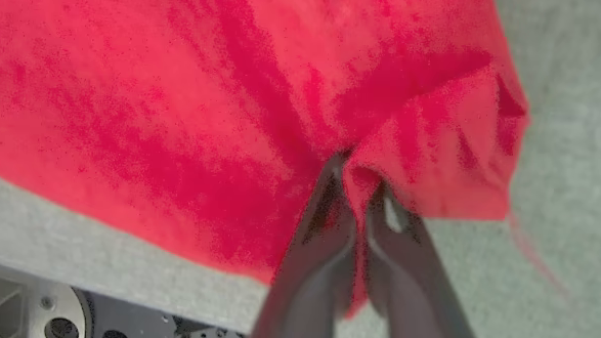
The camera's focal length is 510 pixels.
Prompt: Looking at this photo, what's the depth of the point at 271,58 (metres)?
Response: Around 0.095 m

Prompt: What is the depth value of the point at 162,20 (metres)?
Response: Around 0.097 m

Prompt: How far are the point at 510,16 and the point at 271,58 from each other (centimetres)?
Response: Around 4.5 cm

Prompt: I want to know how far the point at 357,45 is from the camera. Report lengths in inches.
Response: Around 3.5 in

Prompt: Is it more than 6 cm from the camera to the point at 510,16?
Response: Yes

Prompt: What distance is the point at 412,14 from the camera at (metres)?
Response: Around 0.084 m

